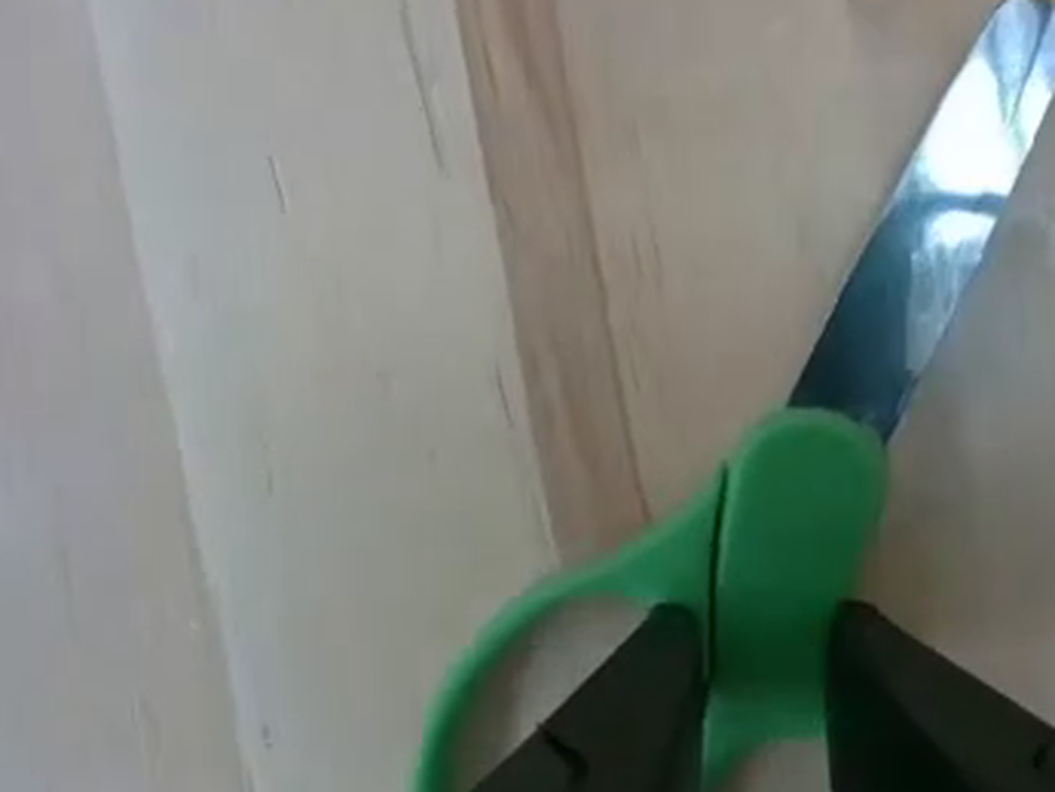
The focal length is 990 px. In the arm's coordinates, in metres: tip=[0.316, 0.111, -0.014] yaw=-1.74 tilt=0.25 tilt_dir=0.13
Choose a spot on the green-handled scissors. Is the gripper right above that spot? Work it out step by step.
Green-handled scissors: pixel (750, 558)
Spot straight below the gripper: (766, 644)
Offset right in the picture ≈ -0.002 m
Offset up in the picture ≈ 0.011 m
Picture right, in the arm's axes = (cos(yaw), sin(yaw)) = (cos(-1.74), sin(-1.74)) = (-0.168, -0.986)
Picture up, in the arm's axes = (-sin(yaw), cos(yaw)) = (0.986, -0.168)
Move = offset right · picture right + offset up · picture up = -0.002 · (-0.168, -0.986) + 0.011 · (0.986, -0.168) = (0.011, 0.000) m
Target = tip + move = (0.316, 0.111) + (0.011, 0.000) = (0.327, 0.111) m
Distance to move = √(0.011² + 0.000²) = 0.011 m
Lined up (within 0.02 m)? 0.011 < 0.02, so yes
